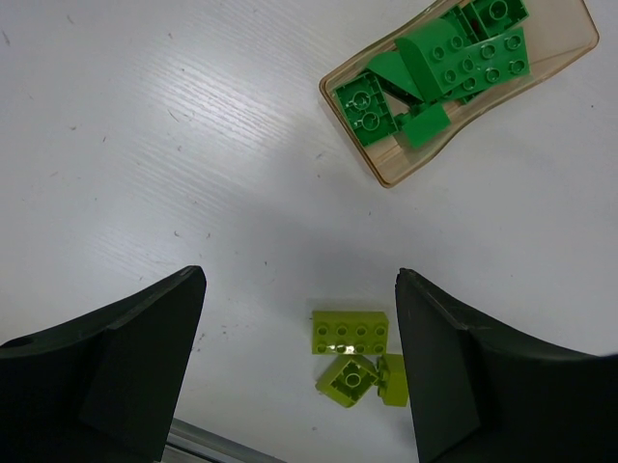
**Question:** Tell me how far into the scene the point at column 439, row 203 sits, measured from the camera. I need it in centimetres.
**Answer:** Roughly 31.3 centimeters

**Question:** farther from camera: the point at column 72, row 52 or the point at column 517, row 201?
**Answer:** The point at column 517, row 201

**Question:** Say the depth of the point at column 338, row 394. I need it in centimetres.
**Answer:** Roughly 32.4 centimeters

